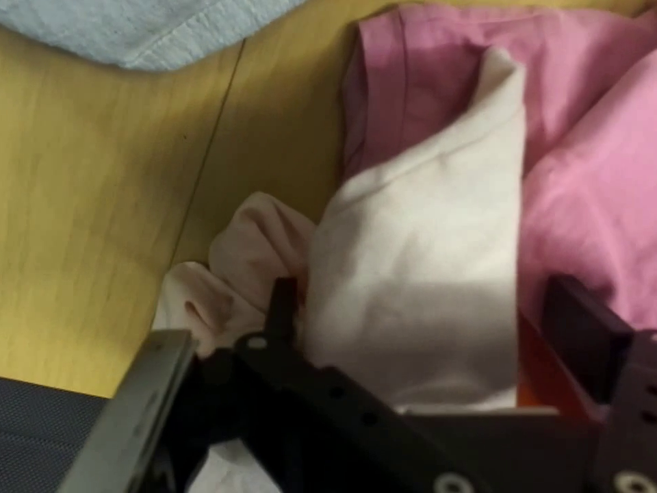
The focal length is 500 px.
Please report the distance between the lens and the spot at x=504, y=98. Approx. 0.135 metres.
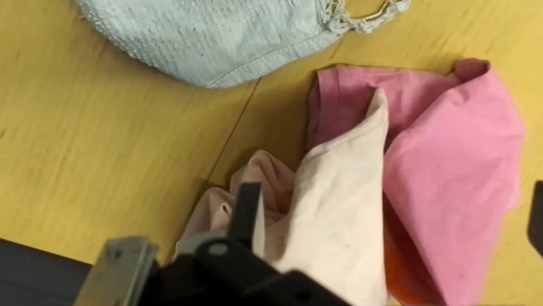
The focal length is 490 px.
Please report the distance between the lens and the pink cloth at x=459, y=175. Approx. 0.323 metres.
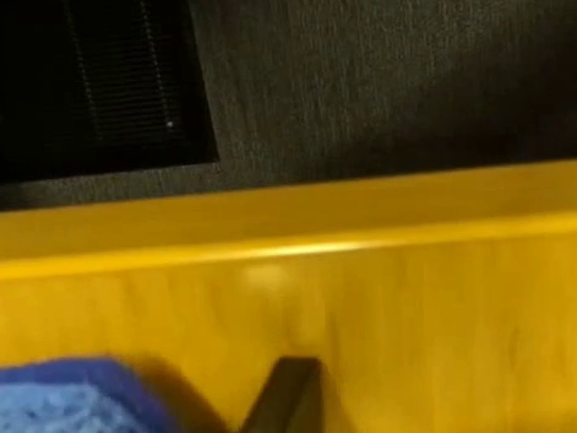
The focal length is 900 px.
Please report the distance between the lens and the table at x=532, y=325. Approx. 0.143 metres.
